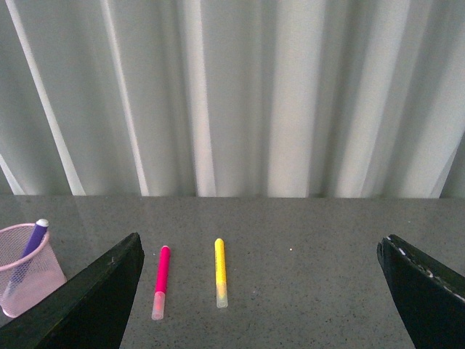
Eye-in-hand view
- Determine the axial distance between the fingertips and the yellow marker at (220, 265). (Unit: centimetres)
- Approx. 25 centimetres.
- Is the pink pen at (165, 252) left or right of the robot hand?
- Left, that's it.
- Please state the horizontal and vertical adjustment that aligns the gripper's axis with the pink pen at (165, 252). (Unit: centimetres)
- To line the gripper up with the pink pen at (165, 252) in its own frame, it should move 12 centimetres to the left and 28 centimetres down.
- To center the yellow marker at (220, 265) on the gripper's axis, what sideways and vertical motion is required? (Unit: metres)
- Move the gripper 0.03 metres to the left and 0.28 metres down.
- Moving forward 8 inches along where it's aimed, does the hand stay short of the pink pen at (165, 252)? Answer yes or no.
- yes
